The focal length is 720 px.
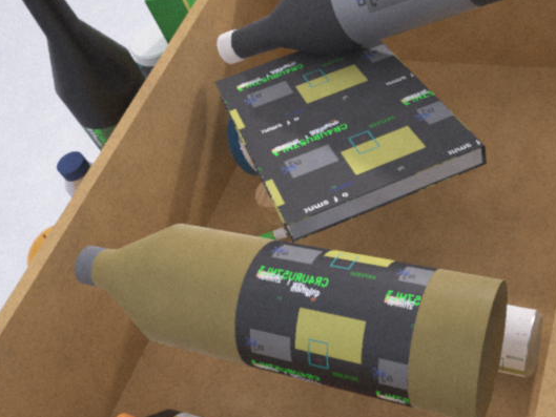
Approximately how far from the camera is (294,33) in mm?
639

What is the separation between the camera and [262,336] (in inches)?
17.82

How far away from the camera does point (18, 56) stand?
2.273m

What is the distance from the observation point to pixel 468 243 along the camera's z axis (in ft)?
2.149

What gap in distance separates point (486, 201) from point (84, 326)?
380 millimetres

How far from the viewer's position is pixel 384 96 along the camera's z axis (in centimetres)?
59.6

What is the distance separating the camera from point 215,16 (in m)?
0.729

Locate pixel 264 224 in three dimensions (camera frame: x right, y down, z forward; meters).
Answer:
(-0.014, 0.016, 0.742)

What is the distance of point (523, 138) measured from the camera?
706 millimetres

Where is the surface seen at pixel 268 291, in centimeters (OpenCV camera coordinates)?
(-0.6, 5.2, 45.2)

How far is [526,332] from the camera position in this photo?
20.99 inches

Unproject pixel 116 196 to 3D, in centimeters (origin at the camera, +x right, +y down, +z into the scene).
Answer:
(-13.9, -1.0, 63.1)

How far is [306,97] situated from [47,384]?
0.318m

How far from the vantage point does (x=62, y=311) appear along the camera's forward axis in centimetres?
59.2
